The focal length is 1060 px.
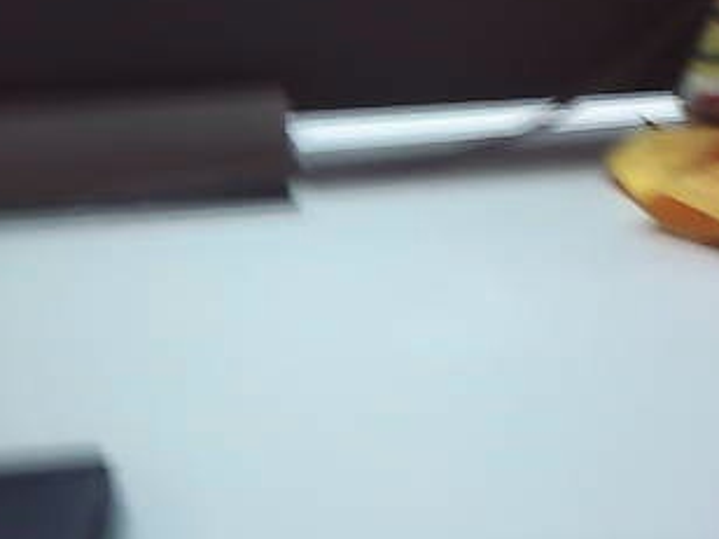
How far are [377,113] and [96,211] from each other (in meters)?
0.22

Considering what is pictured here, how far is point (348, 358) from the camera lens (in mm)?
506

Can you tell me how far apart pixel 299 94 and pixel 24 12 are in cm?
20.2

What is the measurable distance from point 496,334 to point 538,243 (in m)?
0.12

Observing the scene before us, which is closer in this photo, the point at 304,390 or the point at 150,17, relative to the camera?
the point at 304,390

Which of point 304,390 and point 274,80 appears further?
point 274,80

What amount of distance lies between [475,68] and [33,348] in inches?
15.88

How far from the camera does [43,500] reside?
0.38m

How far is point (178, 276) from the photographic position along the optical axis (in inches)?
24.21

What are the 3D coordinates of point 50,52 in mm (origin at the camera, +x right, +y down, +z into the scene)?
(-221, -155, 759)

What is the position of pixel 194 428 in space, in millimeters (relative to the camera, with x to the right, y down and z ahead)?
(-72, 69, 457)

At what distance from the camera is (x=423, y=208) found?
0.69 metres

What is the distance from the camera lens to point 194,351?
1.727ft

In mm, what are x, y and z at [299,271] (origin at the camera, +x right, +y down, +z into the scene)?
(-34, 1, 608)

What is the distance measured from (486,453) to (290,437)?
0.272 feet

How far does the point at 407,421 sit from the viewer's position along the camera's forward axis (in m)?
0.45

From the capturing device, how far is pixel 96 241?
0.68m

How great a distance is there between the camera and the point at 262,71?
30.67 inches

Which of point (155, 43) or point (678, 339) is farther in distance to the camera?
point (155, 43)

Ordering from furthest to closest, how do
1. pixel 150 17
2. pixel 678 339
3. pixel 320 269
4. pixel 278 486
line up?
pixel 150 17
pixel 320 269
pixel 678 339
pixel 278 486

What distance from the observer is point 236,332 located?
21.36 inches

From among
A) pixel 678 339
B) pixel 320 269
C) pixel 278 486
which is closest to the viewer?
pixel 278 486

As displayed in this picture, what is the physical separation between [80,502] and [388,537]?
112 mm
